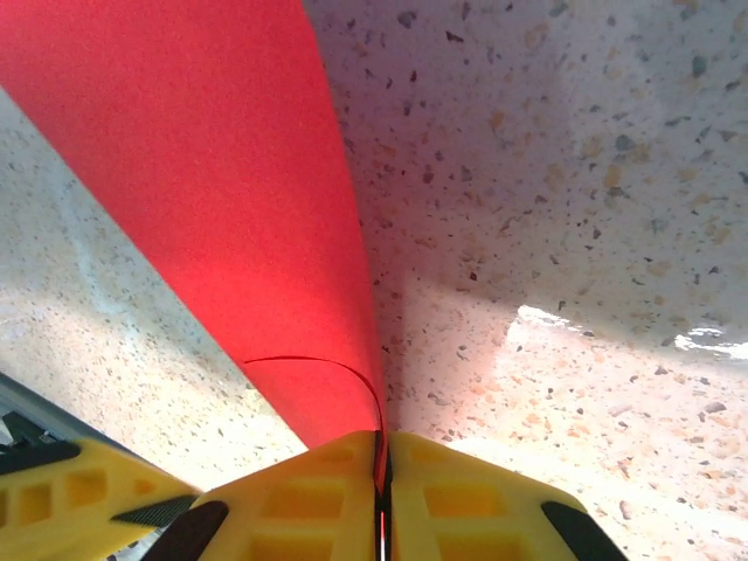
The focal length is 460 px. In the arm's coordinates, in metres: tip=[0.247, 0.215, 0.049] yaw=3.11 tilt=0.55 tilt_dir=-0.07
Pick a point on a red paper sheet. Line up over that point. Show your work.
Red paper sheet: pixel (185, 108)
Going straight down, the gripper lands at: (465, 351)
Gap right in the image ≈ -0.065 m
Gap up in the image ≈ 0.064 m
Image right, in the arm's axes = (cos(yaw), sin(yaw)) = (cos(3.11), sin(3.11)) = (-1.000, 0.032)
Image up, in the arm's axes = (-sin(yaw), cos(yaw)) = (-0.032, -1.000)
Move = gap right × image right + gap up × image up = -0.065 × (-1.000, 0.032) + 0.064 × (-0.032, -1.000) = (0.063, -0.066) m
Goal = tip + move = (0.247, 0.215) + (0.063, -0.066) = (0.310, 0.149) m
Distance to move = √(0.063² + (-0.066)²) = 0.091 m
Lined up to begin with (within 0.02 m)? 0.091 ≥ 0.02, so no
